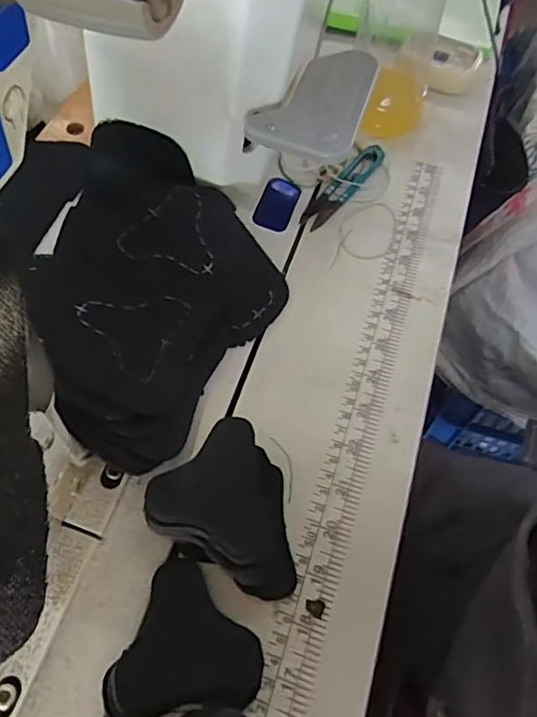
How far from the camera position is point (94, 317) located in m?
0.354

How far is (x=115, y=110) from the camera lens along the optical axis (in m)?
0.382

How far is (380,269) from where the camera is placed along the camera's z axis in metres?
0.426

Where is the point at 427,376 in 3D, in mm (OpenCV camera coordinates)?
(106, 11, 385)

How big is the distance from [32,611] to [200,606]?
0.559ft

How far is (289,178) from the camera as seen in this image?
459 mm

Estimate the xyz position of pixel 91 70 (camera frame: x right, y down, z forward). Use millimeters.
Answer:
(-119, -193, 358)

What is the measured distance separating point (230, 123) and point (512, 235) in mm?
381

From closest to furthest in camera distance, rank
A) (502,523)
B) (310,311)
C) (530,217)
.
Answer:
(310,311), (502,523), (530,217)

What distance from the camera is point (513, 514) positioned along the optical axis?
1.573ft

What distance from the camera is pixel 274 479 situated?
343mm

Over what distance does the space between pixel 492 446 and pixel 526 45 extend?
0.619 meters

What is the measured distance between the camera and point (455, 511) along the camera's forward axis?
49.4 centimetres

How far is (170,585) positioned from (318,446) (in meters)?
0.117

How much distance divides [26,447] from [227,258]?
10.28 inches

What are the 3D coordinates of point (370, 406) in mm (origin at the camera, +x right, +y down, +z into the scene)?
(66, 30, 375)

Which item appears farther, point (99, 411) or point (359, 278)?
point (359, 278)

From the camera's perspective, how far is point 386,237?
1.449 feet

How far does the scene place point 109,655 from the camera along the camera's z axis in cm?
30.3

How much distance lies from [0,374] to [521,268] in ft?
1.989

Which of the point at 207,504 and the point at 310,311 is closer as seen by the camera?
the point at 207,504

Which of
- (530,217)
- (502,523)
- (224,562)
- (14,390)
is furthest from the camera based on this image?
(530,217)

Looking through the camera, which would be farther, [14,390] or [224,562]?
[224,562]
